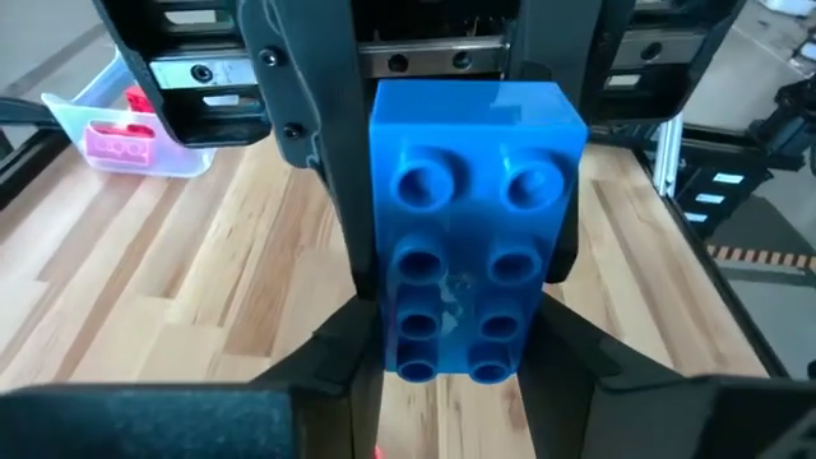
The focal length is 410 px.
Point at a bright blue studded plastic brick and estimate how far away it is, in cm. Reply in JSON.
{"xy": [474, 230], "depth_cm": 7.4}
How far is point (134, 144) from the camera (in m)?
0.411
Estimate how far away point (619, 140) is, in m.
0.625
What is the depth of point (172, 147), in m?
0.419
